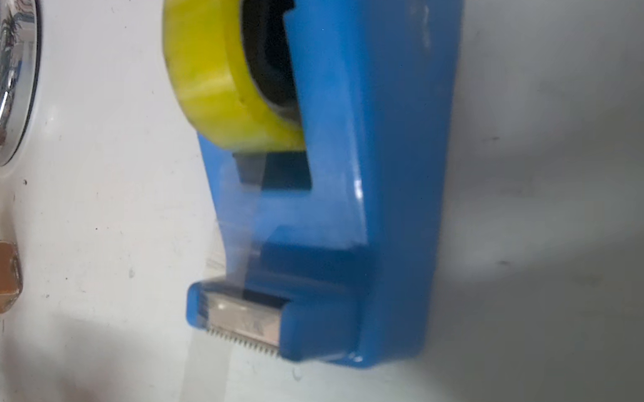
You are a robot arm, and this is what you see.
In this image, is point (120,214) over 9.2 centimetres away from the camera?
Yep

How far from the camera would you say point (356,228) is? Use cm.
Estimated at 9.2 centimetres.

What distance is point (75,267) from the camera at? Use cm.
That's 22.3 centimetres.

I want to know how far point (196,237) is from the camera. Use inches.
Roughly 6.5 inches from the viewpoint.

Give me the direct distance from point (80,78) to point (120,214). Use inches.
It comes to 3.7 inches.

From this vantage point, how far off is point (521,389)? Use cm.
Its depth is about 10.4 centimetres.

